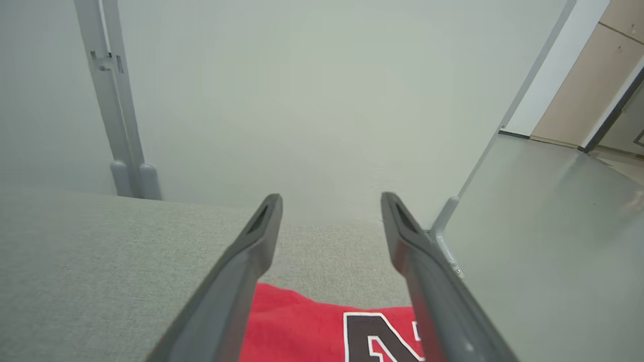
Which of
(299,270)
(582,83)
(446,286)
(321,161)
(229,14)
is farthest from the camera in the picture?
(582,83)

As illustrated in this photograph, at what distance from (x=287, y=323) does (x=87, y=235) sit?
283mm

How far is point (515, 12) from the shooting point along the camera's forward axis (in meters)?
0.561

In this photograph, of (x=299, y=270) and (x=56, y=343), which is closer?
(x=56, y=343)

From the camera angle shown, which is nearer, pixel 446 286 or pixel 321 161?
pixel 446 286

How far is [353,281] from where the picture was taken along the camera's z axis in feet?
1.067

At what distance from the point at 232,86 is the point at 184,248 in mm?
408

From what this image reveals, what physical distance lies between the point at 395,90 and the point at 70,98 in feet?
2.547

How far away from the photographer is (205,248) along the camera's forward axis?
12.48 inches

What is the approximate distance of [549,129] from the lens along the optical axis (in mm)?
2725

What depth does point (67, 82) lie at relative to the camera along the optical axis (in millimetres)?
531

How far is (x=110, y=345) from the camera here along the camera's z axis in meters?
0.205

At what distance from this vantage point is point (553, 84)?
2483 millimetres

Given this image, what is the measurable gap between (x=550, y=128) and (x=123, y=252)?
378.8cm

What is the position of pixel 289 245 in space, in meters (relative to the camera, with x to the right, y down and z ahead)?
(-0.047, 0.093, 0.355)

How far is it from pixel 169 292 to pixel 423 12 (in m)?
0.687

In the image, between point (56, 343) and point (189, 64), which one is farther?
point (189, 64)

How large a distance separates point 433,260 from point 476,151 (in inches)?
32.26

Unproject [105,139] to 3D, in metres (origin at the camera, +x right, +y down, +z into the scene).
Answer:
(-0.548, -0.106, 0.611)

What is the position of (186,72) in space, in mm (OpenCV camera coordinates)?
(-304, -244, 550)

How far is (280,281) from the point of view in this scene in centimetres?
29.9

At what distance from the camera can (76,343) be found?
0.199 meters

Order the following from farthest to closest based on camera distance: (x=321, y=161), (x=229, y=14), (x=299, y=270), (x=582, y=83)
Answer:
(x=582, y=83), (x=321, y=161), (x=229, y=14), (x=299, y=270)
